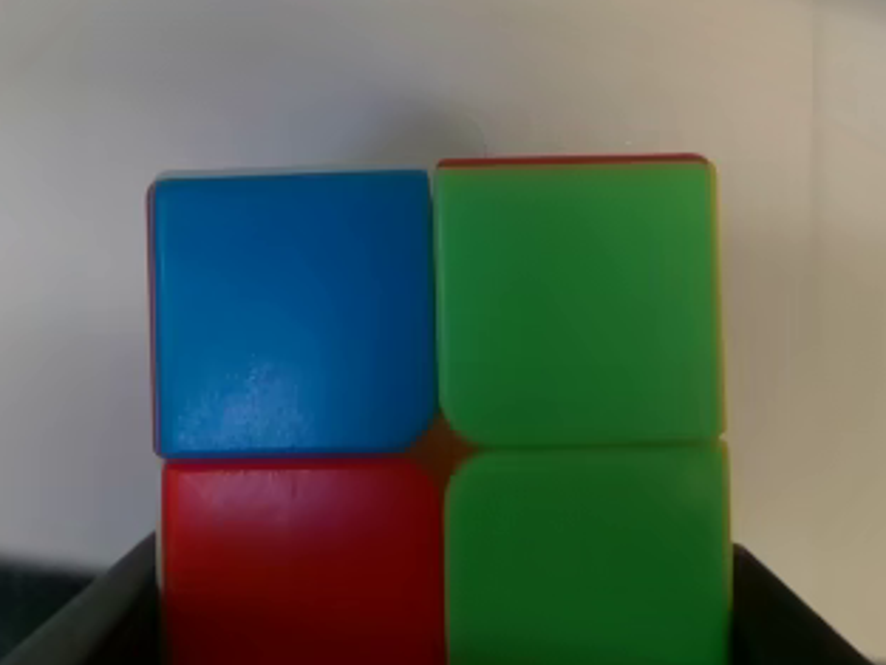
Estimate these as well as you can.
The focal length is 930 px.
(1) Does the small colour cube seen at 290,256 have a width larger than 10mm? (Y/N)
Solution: Y.
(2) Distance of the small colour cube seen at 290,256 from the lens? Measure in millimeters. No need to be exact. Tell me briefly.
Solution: In camera coordinates, the small colour cube seen at 290,256 has a depth of 79mm.
